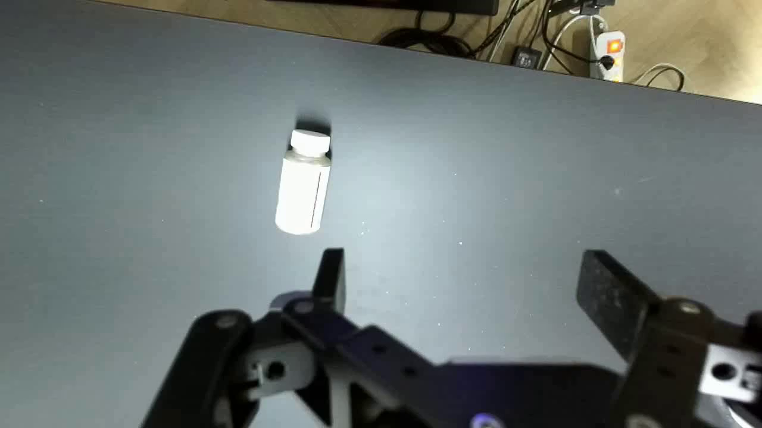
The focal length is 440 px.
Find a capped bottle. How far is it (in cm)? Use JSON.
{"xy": [302, 184], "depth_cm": 46.6}
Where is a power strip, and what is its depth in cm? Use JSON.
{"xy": [610, 50], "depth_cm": 123.6}
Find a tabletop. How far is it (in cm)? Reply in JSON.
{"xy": [476, 178], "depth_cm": 51.3}
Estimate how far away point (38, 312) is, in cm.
55.3
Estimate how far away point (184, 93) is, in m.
0.48
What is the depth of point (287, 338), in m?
0.11
